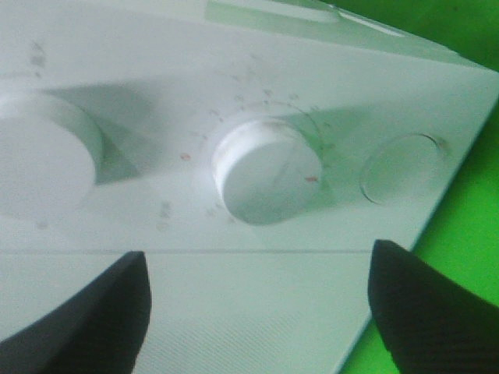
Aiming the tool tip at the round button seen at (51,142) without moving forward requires 55 millimeters left and 41 millimeters up.
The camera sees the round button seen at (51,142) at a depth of 109 millimeters.
